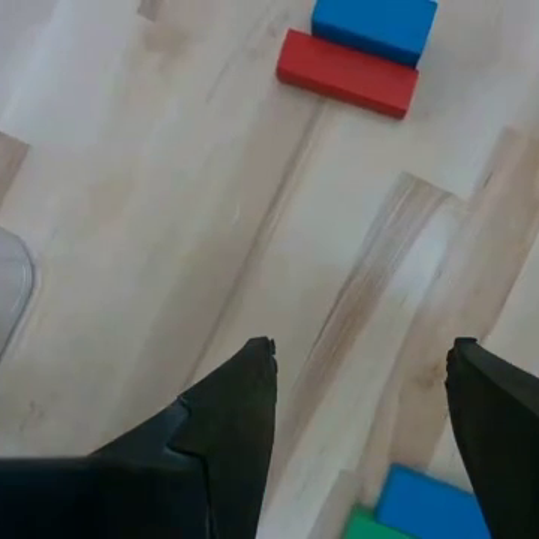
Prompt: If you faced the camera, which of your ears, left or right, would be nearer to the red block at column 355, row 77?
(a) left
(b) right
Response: (a) left

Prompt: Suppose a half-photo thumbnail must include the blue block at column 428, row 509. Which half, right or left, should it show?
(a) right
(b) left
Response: (a) right

